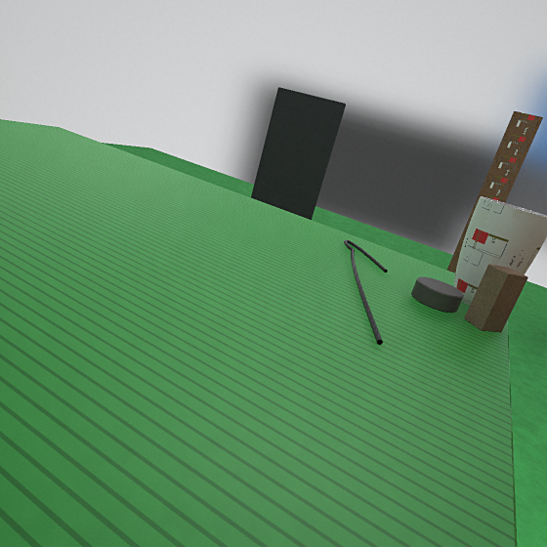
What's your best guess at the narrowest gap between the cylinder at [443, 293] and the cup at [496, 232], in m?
0.03
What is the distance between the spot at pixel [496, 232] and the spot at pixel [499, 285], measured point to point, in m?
0.09
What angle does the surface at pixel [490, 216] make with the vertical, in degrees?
1
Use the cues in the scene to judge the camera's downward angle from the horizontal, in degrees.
19
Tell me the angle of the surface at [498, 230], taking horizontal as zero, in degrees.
88
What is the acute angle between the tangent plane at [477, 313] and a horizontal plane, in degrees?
90
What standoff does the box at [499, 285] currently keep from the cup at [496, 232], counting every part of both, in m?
0.03
